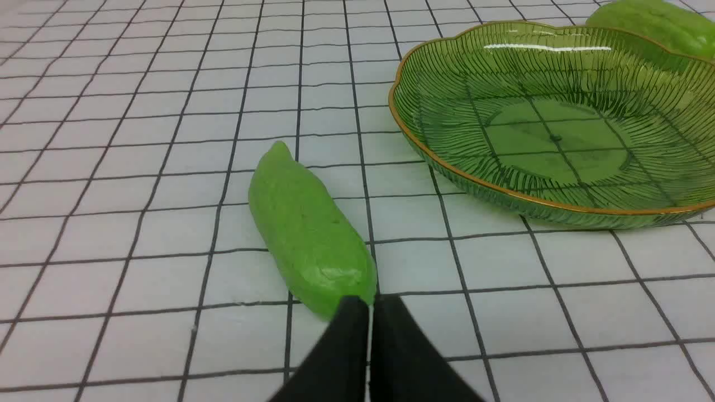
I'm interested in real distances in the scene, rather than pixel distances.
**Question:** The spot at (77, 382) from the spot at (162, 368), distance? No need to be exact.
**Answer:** 4 cm.

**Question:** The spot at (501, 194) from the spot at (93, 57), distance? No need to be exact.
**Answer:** 42 cm.

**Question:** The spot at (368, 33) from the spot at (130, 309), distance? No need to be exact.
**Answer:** 37 cm.

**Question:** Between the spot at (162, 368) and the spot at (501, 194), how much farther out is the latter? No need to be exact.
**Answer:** 4 cm.

